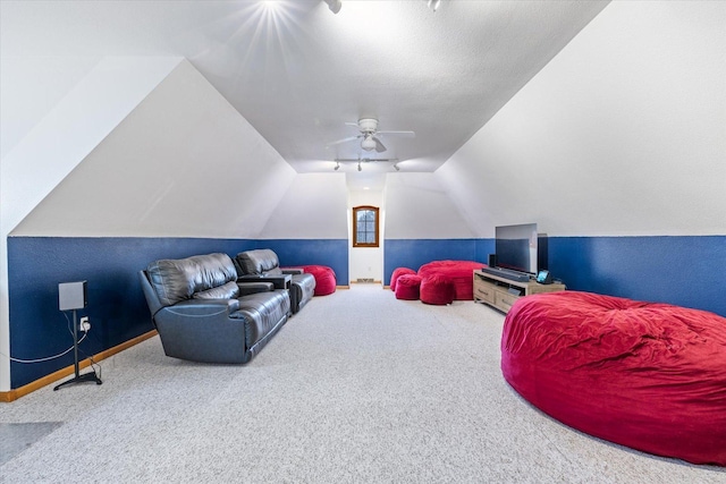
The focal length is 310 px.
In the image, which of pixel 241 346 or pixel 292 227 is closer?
pixel 241 346

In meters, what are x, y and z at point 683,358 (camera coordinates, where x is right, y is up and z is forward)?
(1.80, -0.66, 1.72)

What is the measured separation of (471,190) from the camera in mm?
5770

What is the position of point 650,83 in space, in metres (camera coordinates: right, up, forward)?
(1.97, 1.09, 2.10)

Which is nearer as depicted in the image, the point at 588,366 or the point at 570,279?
the point at 588,366

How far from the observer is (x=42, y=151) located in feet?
7.77

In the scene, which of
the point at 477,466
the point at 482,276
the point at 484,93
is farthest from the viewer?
the point at 482,276

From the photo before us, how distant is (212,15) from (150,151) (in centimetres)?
149

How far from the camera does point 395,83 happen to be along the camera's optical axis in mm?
2852

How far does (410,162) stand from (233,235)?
145 inches

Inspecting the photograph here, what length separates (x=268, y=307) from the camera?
11.3ft

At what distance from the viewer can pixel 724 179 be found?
2193mm

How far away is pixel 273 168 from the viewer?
5.35 m

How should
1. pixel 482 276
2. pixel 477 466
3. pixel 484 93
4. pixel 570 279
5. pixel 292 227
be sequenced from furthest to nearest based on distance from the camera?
pixel 292 227, pixel 482 276, pixel 570 279, pixel 484 93, pixel 477 466

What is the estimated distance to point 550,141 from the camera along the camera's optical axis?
323 cm

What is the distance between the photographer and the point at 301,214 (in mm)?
7137

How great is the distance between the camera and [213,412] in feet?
7.05

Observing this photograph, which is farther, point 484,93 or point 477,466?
point 484,93

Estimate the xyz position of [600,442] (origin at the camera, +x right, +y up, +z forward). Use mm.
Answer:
(1412, -1193, 1818)

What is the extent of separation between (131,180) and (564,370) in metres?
3.92

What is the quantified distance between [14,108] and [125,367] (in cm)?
231

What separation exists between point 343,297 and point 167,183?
389 cm

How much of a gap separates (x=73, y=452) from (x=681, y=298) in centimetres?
480
